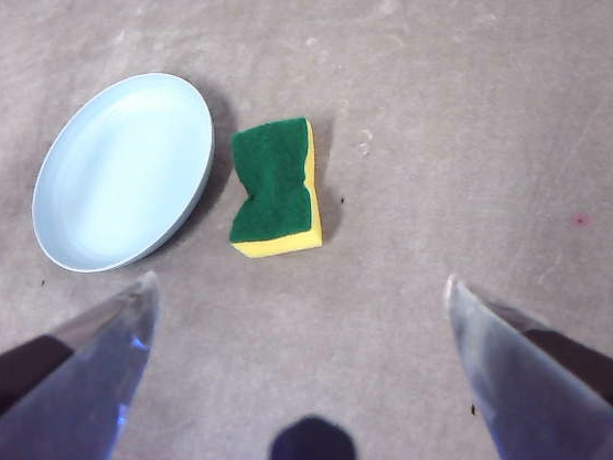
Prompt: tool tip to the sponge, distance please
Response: Approx. 222 millimeters

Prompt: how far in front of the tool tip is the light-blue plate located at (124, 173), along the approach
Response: Approx. 338 millimeters

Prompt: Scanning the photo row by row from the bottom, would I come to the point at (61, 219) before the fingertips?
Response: No

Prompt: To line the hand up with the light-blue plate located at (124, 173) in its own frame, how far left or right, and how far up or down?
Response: 173 millimeters to the left, 83 millimeters down

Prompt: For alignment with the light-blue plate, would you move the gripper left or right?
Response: Left

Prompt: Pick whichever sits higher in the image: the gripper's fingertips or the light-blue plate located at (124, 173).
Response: The light-blue plate located at (124, 173)

